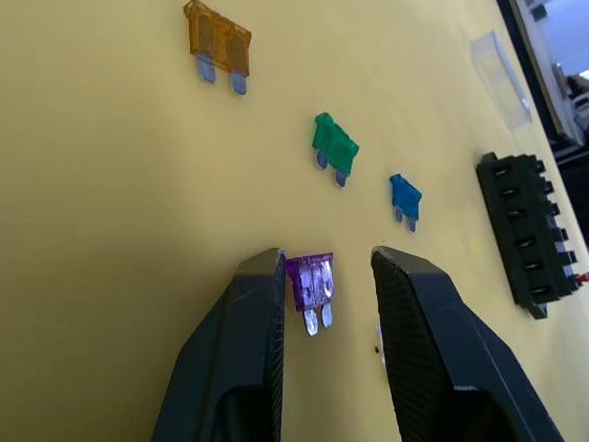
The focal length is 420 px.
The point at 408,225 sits 0.164 m from the camera.
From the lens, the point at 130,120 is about 0.083 m away.
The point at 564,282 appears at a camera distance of 0.239 m.
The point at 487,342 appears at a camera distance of 0.064 m.
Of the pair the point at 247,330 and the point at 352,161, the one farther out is the point at 352,161.
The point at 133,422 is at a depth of 0.068 m.
